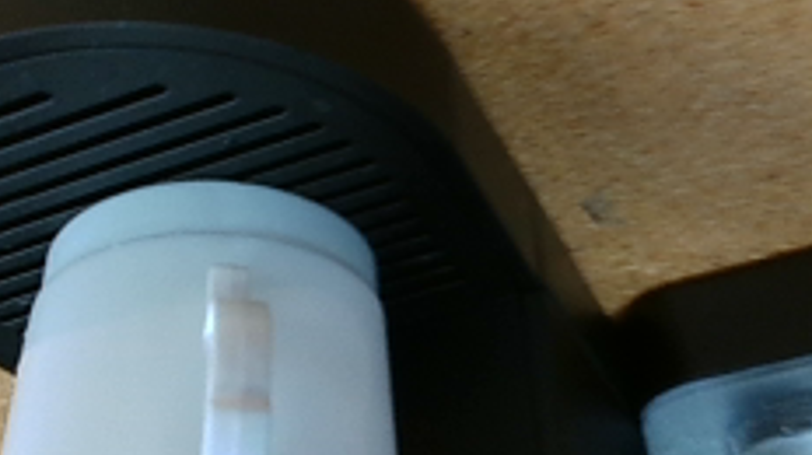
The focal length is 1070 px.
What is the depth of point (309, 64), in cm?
16.9
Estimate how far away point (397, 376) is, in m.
0.23
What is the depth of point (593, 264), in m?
0.28
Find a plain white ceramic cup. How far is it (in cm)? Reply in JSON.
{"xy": [169, 355], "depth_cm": 16.8}
